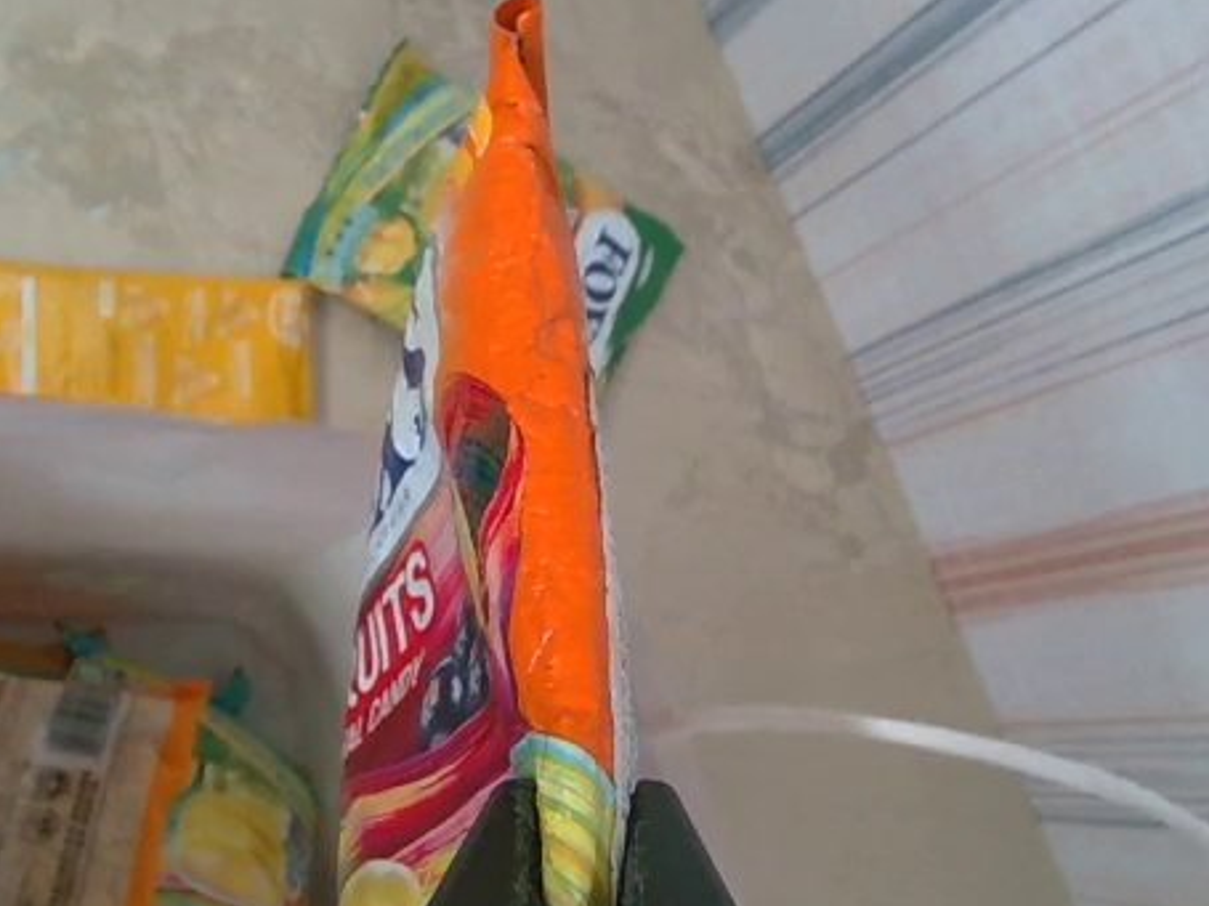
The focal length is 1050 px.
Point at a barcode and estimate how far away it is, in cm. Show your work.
Position in the image: (86, 713)
Edges: (79, 760), (84, 681)
Size in the image = sqrt((84 - 79)^2 + (760 - 681)^2) = 79 px
Physical size: about 2.1 cm
Distance from the camera = focal length * physical size / size in the image = 1050 * 2.1 / 79 = 27.9 cm
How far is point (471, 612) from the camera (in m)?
0.113
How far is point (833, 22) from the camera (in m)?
0.547
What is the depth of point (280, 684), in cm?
39.7
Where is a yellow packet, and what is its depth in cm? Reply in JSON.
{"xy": [182, 344], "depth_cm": 41.4}
